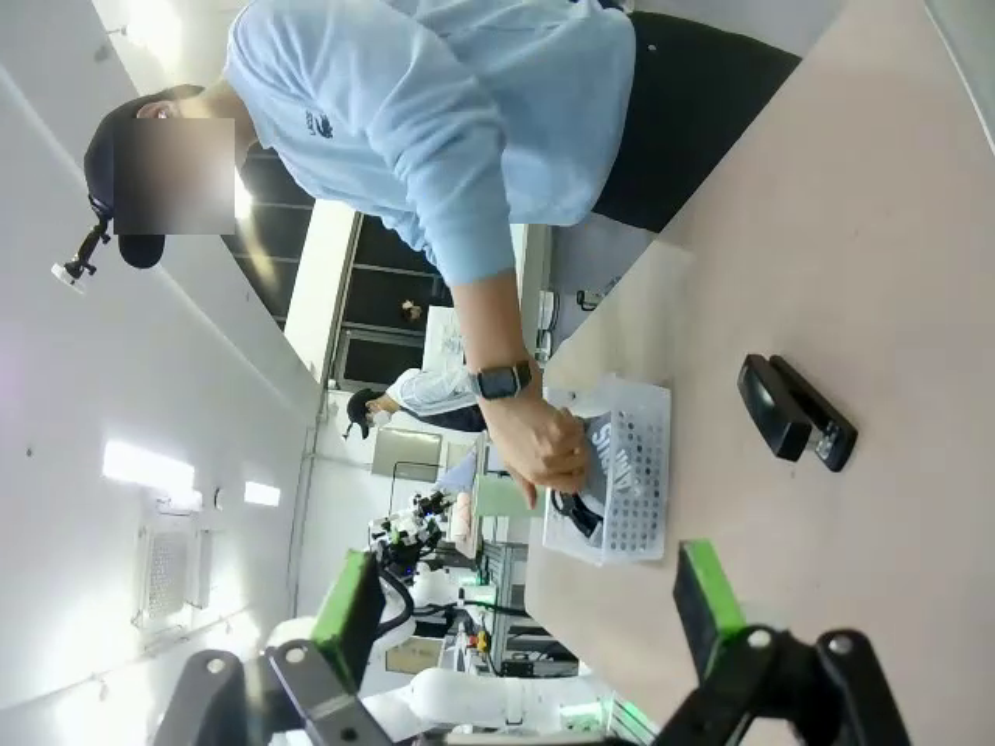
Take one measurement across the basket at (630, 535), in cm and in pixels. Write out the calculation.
Real size: about 20.4 cm
Opposite edges: (605, 563), (609, 377)
Size in pixels = sqrt((609 - 605)^2 + (563 - 377)^2) = 186 px
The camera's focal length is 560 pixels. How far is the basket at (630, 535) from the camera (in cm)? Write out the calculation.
Depth = focal length * real size / size in pixels = 560 * 20.4 / 186 = 61.4 cm
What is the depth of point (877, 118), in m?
0.293
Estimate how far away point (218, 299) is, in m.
3.269
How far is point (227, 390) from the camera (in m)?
3.542
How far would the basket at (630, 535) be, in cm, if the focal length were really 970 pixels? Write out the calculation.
Depth = focal length * real size / size in pixels = 970 * 20.4 / 186 = 106.4 cm
